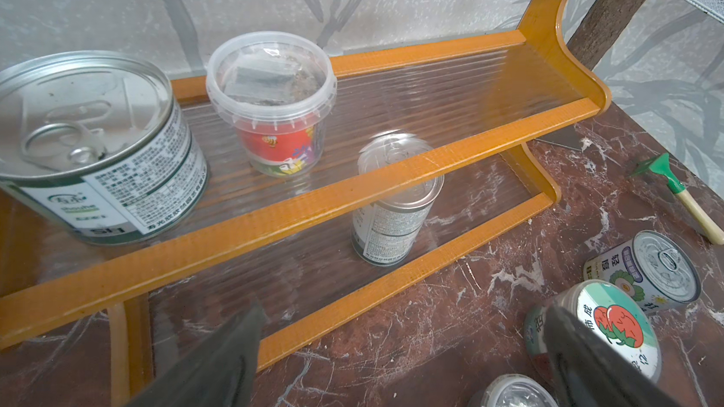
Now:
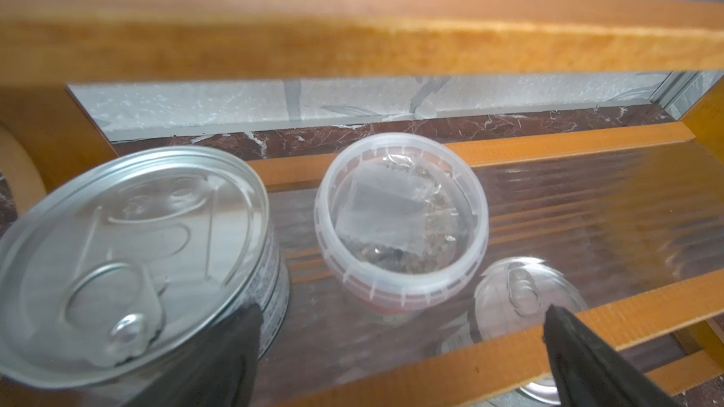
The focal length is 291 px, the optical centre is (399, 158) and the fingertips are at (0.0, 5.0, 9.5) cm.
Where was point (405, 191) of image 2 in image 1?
[276, 70]
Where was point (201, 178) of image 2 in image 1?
[109, 73]
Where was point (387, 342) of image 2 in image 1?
[291, 192]
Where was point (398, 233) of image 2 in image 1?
[271, 92]
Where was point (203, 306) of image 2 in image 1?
[133, 139]
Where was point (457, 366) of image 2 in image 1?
[337, 190]
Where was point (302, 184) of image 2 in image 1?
[205, 97]
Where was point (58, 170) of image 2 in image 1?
out of view
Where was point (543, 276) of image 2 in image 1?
[408, 140]
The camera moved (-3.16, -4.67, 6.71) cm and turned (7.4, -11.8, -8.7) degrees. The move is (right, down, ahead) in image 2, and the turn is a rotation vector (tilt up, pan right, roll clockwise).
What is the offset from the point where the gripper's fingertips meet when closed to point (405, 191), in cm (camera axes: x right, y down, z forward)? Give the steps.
Same point in image 1: (276, 70)
Lens distortion: small, but non-square pixels can throw off triangulation
Depth by eye ≈ 12.3 cm
Right of the camera = (x − centre x) × depth / focal length = (405 − 399) × 12.3 / 291 = 0.3 cm
Down from the camera = (y − centre y) × depth / focal length = (191 − 158) × 12.3 / 291 = 1.4 cm
From the fingertips = (right, down, depth) − fingertips = (0.3, 1.4, 12.3) − (0.0, 5.0, 9.5) = (0.3, -3.6, 2.8) cm
Would the fingertips close on that exact spot? no
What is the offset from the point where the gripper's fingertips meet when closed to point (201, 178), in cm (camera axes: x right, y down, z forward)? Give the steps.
Same point in image 1: (109, 73)
Lens distortion: small, but non-square pixels can throw off triangulation
Depth by eye ≈ 11.2 cm
Right of the camera = (x − centre x) × depth / focal length = (201 − 399) × 11.2 / 291 = -7.6 cm
Down from the camera = (y − centre y) × depth / focal length = (178 − 158) × 11.2 / 291 = 0.8 cm
From the fingertips = (right, down, depth) − fingertips = (-7.6, 0.8, 11.2) − (0.0, 5.0, 9.5) = (-7.6, -4.2, 1.7) cm
Would the fingertips close on that exact spot? no
